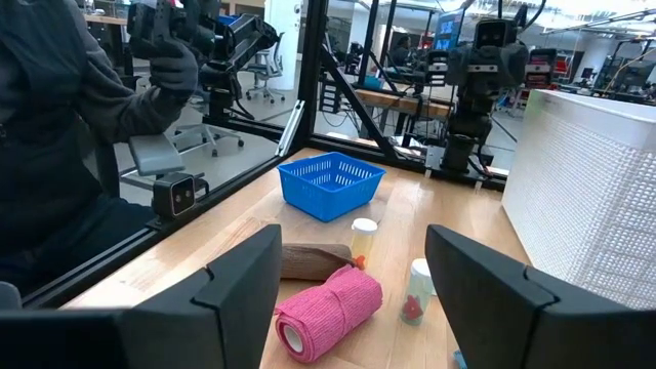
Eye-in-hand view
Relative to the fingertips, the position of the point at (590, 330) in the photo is lower.
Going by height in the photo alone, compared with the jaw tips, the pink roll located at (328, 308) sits lower.
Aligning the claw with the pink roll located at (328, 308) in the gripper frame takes 1.0cm to the left and 12.8cm down.
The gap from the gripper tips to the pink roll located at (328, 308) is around 17.2cm.
